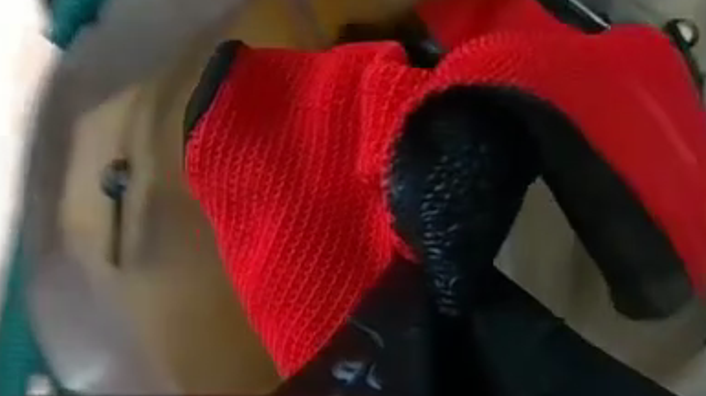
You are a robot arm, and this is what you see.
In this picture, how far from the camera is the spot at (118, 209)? 148 mm.
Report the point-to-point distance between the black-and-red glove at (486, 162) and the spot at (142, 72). 94 mm.
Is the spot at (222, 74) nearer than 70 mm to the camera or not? No.
